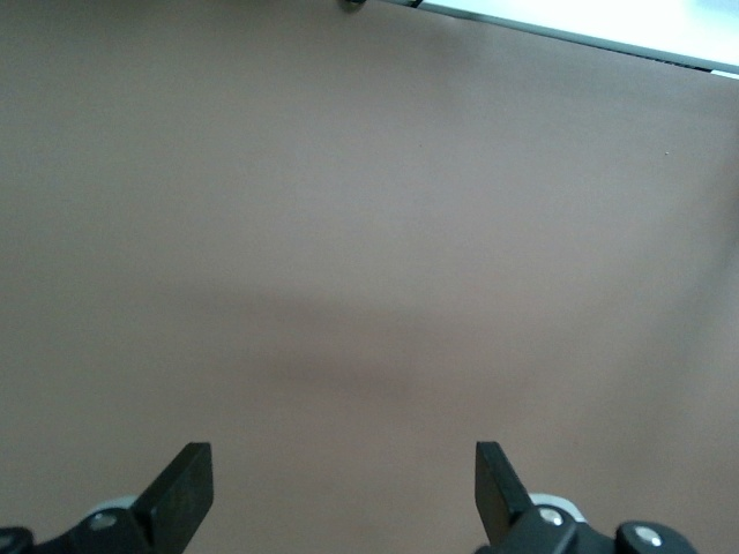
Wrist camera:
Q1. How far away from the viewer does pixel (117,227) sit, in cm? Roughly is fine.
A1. 52 cm

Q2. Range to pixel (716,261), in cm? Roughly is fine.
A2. 56 cm

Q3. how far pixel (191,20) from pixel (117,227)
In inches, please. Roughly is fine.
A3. 10 in

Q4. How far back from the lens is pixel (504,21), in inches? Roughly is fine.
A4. 21 in

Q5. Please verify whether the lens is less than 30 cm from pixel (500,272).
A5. no

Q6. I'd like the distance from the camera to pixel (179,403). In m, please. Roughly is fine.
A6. 0.54 m

